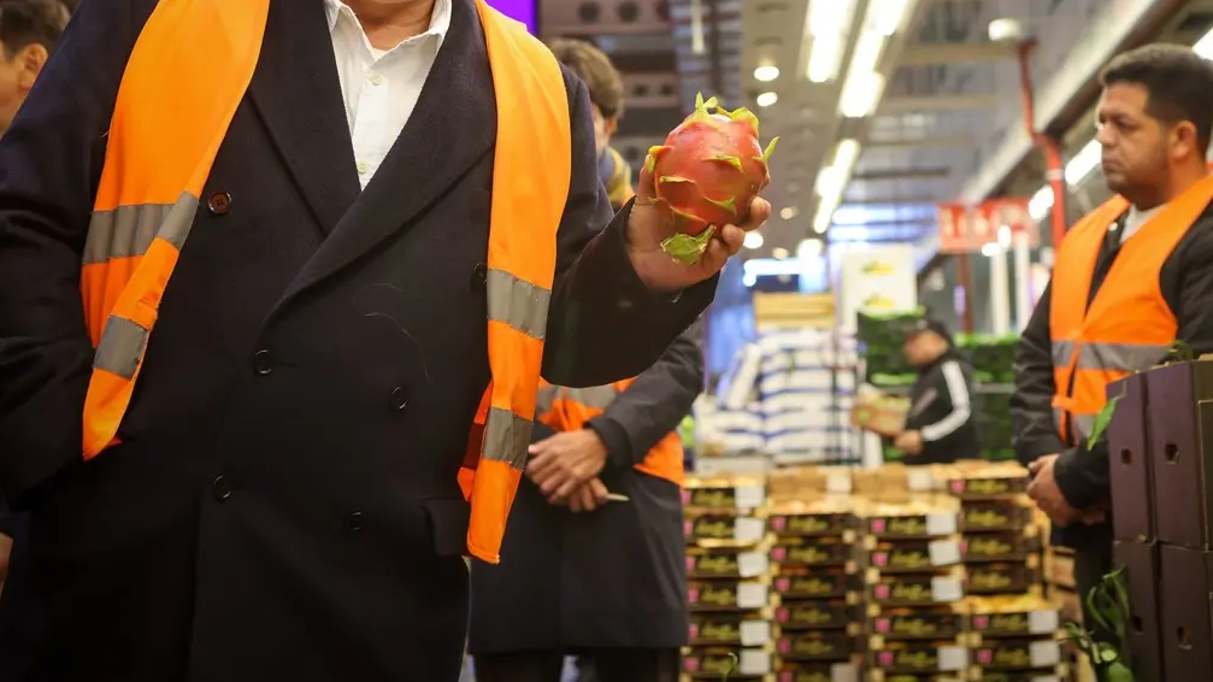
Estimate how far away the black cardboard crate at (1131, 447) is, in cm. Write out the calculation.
Endpoints: (1127, 377), (1137, 541)
Real span ≈ 37.7 cm
Apparent span = √((1137 − 1127)² + (541 − 377)²) = 164 px
Focal length ≈ 1540 px
Depth = focal length × real span / apparent span = 1540 × 37.7 / 164 = 354.0 cm
